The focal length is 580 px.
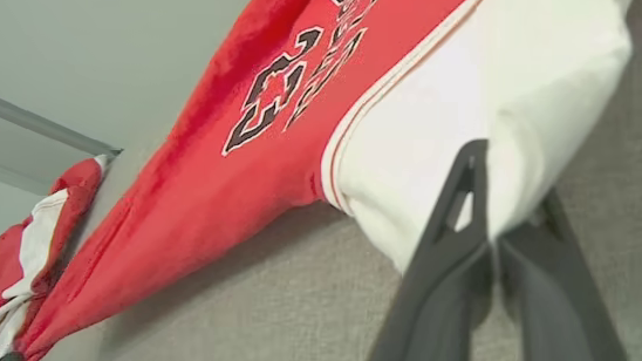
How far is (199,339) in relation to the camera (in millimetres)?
320

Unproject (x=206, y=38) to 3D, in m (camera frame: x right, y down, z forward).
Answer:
(-0.180, -0.231, 0.993)

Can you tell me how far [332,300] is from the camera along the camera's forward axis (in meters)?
0.246

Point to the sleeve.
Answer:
[513,52]

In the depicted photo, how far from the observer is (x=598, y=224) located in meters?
0.161

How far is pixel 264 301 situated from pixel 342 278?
5.4 centimetres

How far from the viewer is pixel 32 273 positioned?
60.6 cm

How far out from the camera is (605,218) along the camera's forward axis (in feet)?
0.525

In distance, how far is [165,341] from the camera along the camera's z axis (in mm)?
349

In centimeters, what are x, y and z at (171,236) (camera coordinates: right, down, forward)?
(-7.1, 2.6, 31.9)

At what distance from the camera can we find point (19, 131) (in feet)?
4.292

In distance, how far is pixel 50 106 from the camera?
1265 millimetres
